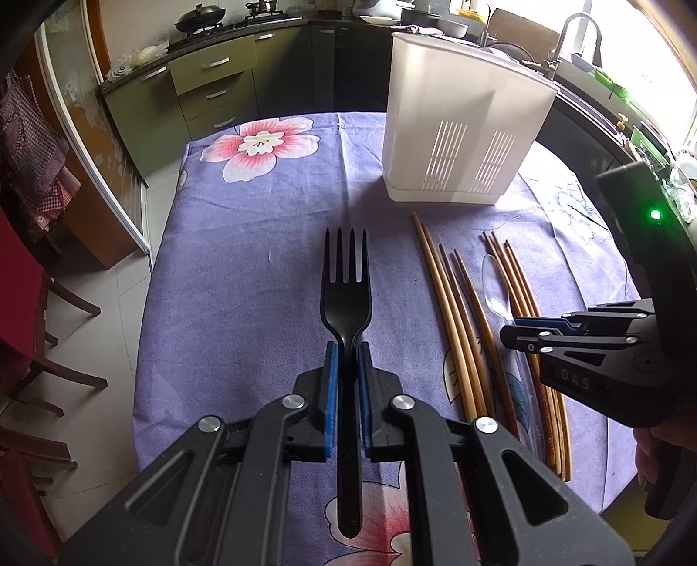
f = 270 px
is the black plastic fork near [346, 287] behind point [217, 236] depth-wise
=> No.
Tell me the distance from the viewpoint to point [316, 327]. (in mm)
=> 190 mm.
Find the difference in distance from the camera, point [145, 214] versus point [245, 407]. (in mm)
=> Point [145, 214] is farther by 1030 mm.
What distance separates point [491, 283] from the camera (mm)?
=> Looks like 212 mm.
